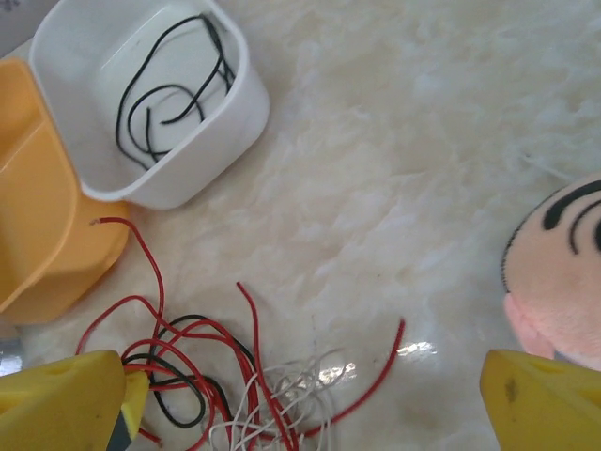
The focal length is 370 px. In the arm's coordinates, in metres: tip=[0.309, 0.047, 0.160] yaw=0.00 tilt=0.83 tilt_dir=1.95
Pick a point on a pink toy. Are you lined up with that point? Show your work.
Pink toy: pixel (563, 272)
Spot straight below the gripper: (393, 355)
Gap right in the image ≈ 0.078 m
Gap up in the image ≈ 0.031 m
Image right, in the arm's axes = (cos(yaw), sin(yaw)) = (cos(0.00), sin(0.00)) = (1.000, 0.000)
Image up, in the arm's axes = (-sin(yaw), cos(yaw)) = (0.000, 1.000)
Move = gap right × image right + gap up × image up = 0.078 × (1.000, 0.000) + 0.031 × (0.000, 1.000) = (0.078, 0.031) m
Goal = tip + move = (0.309, 0.047) + (0.078, 0.031) = (0.387, 0.078) m
Length of the move = √(0.078² + 0.031²) = 0.084 m
Lined up (within 0.02 m)? 0.084 ≥ 0.02, so no
